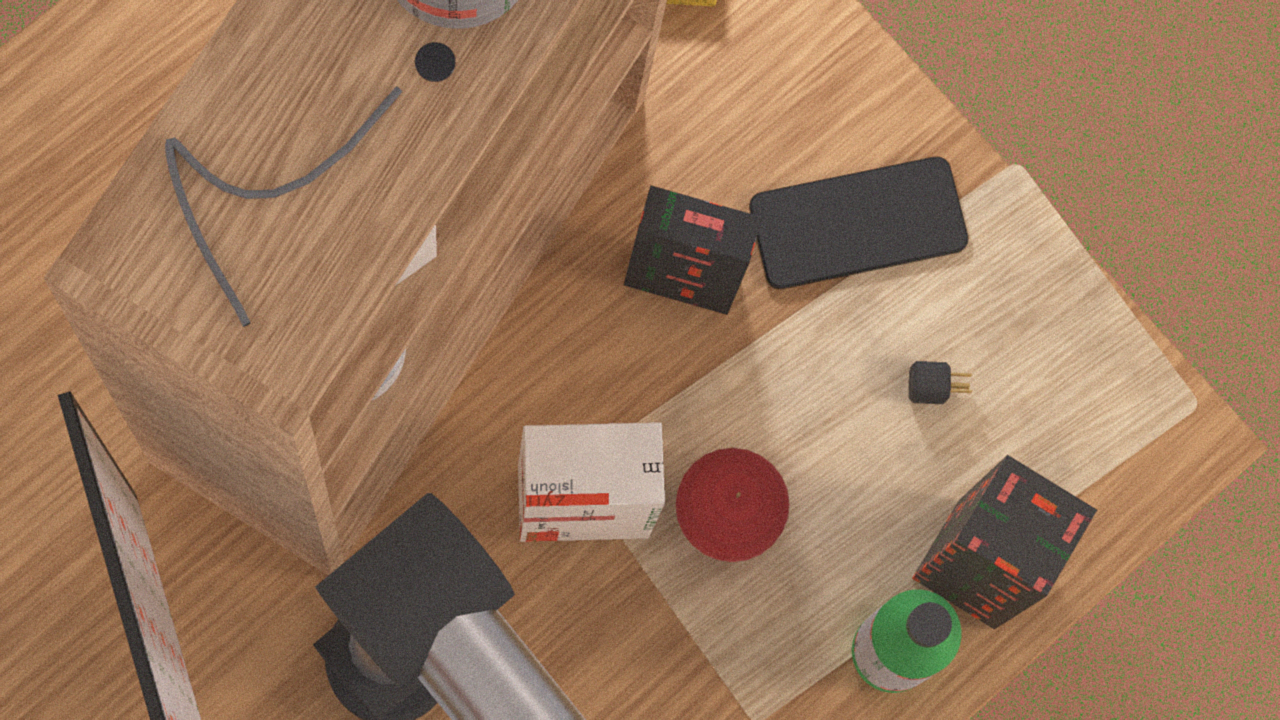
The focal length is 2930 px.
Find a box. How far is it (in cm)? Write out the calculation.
Position in the image: (590, 481)
Endpoints: (518, 483), (663, 479)
Apparent span = sqrt((663 - 518)^2 + (483 - 479)^2) = 145 px
Actual span: about 10.1 cm
Depth = focal length * actual span / apparent span = 2930 * 10.1 / 145 = 204.1 cm
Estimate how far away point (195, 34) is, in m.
2.260
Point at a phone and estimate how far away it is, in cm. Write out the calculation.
Position in the image: (859, 222)
Endpoints: (848, 174), (868, 271)
Apparent span = sqrt((868 - 848)^2 + (271 - 174)^2) = 99 px
Actual span: about 7.7 cm
Depth = focal length * actual span / apparent span = 2930 * 7.7 / 99 = 227.9 cm
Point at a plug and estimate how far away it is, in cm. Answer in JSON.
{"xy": [934, 382], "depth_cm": 221.1}
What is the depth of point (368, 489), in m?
2.181
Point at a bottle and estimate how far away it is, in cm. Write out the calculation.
Position in the image: (906, 641)
Endpoints: (880, 608), (932, 674)
Apparent span = sqrt((932 - 880)^2 + (674 - 608)^2) = 84 px
Actual span: about 5.9 cm
Depth = focal length * actual span / apparent span = 2930 * 5.9 / 84 = 205.8 cm
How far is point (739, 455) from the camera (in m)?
2.152
